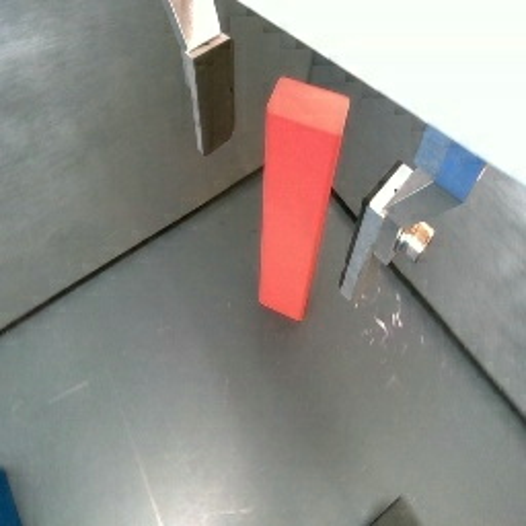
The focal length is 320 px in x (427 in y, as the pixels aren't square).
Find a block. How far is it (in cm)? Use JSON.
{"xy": [305, 124], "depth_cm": 16.2}
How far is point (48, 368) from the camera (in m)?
0.260
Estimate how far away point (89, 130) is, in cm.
27.6
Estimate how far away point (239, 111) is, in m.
0.328
